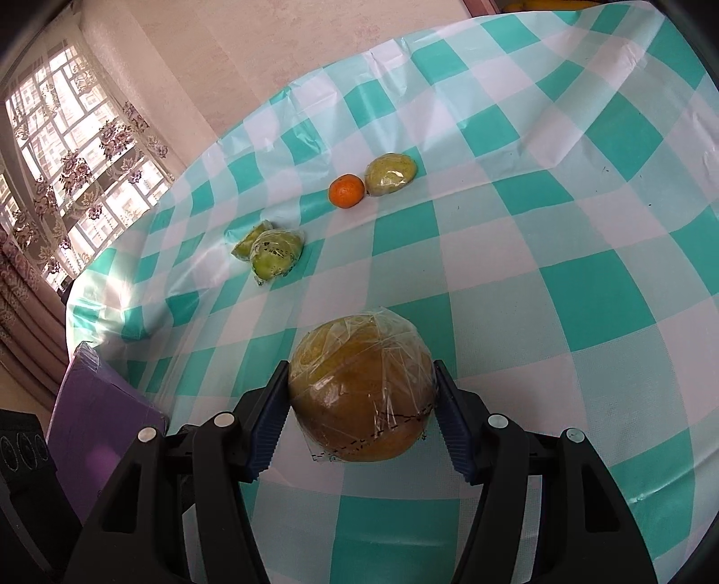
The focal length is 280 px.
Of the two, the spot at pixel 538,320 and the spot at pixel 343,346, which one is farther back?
The spot at pixel 538,320 is the farther one.
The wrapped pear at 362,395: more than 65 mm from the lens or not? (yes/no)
yes
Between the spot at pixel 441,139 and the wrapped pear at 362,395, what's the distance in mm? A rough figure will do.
Around 298 mm, point to point.
